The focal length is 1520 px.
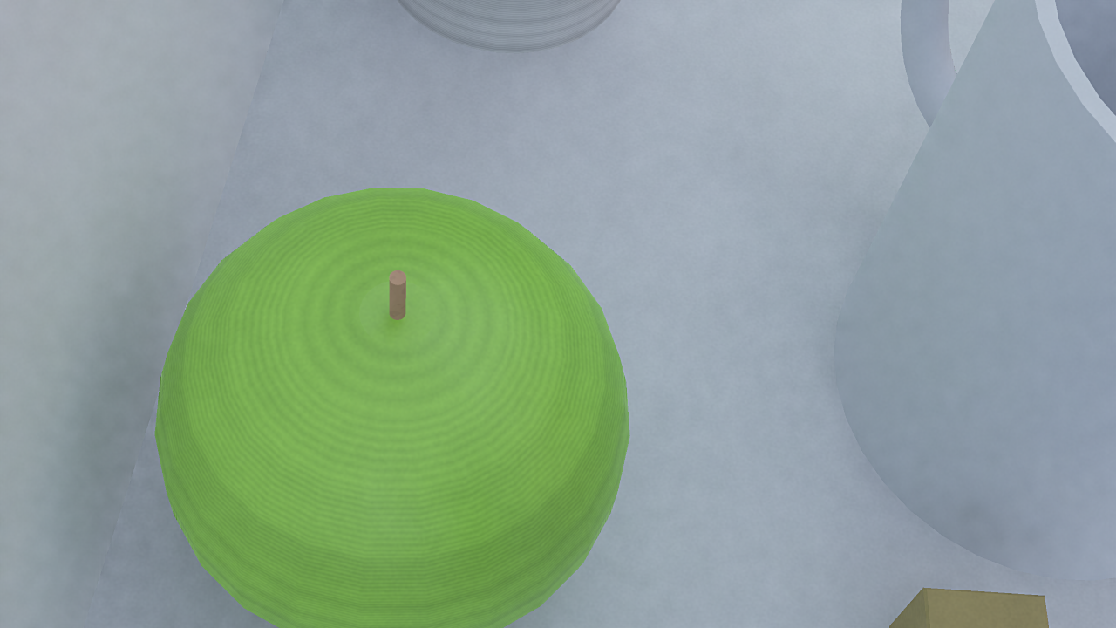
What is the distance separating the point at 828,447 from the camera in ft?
1.01

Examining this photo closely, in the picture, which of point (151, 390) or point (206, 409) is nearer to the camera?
point (206, 409)

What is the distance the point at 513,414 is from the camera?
228 mm

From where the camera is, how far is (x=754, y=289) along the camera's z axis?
0.32 metres

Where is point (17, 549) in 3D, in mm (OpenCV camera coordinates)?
(-82, 35, 229)

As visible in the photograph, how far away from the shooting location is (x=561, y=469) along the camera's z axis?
0.23 meters

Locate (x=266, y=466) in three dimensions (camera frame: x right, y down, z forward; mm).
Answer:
(-43, 23, 224)

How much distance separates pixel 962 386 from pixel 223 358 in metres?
0.13

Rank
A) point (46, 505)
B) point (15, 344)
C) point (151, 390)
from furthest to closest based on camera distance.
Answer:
1. point (151, 390)
2. point (46, 505)
3. point (15, 344)

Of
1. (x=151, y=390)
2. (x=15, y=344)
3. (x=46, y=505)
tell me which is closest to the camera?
(x=15, y=344)

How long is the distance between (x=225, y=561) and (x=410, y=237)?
5.8 centimetres

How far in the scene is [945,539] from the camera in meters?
0.30

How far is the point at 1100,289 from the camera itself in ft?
0.74

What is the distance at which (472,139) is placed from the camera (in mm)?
337

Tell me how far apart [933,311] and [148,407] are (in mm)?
148

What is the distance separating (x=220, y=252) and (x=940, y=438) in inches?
5.89

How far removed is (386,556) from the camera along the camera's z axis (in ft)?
0.74

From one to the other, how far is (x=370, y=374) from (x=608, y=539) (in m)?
0.09

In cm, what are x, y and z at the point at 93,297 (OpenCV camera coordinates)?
(-7.5, -0.3, 24.5)

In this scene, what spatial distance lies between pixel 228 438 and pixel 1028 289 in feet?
0.41

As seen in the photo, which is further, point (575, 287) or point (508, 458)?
point (575, 287)

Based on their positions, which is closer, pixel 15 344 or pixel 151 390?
pixel 15 344

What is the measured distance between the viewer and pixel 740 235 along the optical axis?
1.085ft
